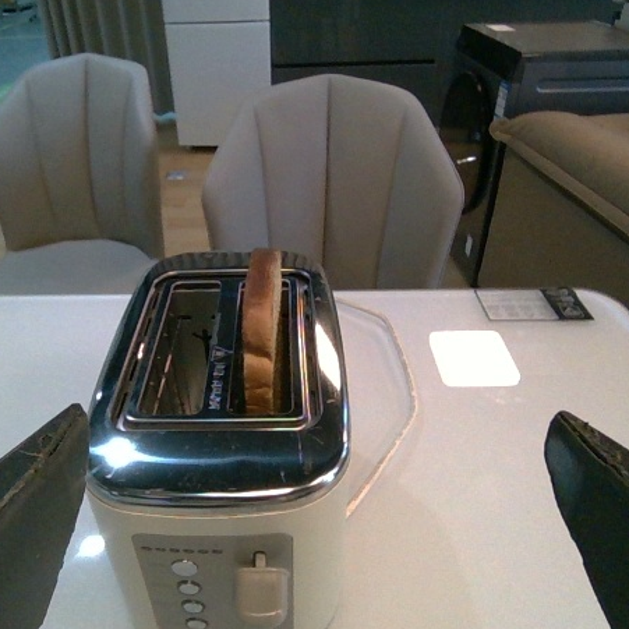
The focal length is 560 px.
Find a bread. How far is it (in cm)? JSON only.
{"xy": [267, 328], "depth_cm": 33.6}
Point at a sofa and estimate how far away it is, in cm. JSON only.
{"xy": [605, 187], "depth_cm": 124.9}
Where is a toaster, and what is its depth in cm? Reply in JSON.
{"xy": [222, 480], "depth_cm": 27.6}
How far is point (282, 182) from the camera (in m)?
1.09
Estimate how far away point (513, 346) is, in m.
0.67
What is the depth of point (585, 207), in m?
1.34
